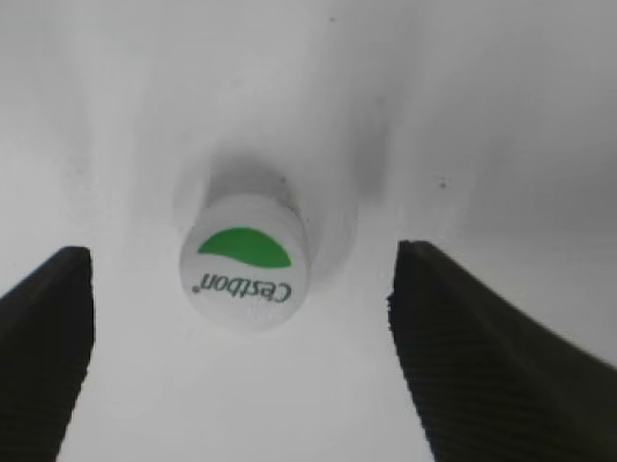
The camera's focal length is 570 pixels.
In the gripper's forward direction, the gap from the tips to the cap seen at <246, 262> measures 0.7 cm.
